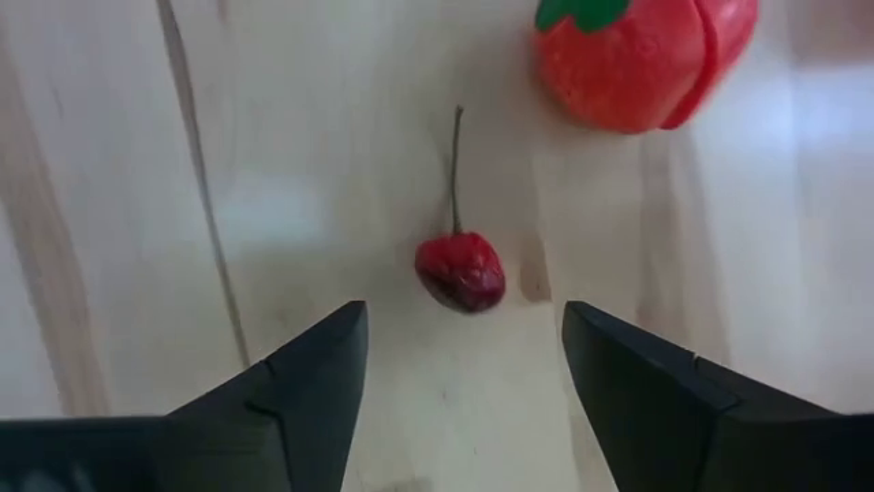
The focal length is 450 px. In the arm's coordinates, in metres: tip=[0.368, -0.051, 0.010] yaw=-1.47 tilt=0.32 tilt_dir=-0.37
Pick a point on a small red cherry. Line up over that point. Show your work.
Small red cherry: at (459, 271)
Spot straight below the gripper: (474, 316)
Offset right in the picture ~ -0.004 m
Offset up in the picture ~ 0.012 m
Picture right, in the arm's axes = (cos(yaw), sin(yaw)) = (cos(-1.47), sin(-1.47)) = (0.101, -0.995)
Picture up, in the arm's axes = (-sin(yaw), cos(yaw)) = (0.995, 0.101)
Move = offset right * picture right + offset up * picture up = -0.004 * (0.101, -0.995) + 0.012 * (0.995, 0.101) = (0.012, 0.005) m
Goal = tip + move = (0.368, -0.051) + (0.012, 0.005) = (0.380, -0.046) m
Length of the move = sqrt(0.012**2 + 0.005**2) = 0.013 m
Lined up before moving (within 0.02 m)? 0.013 < 0.02, so yes
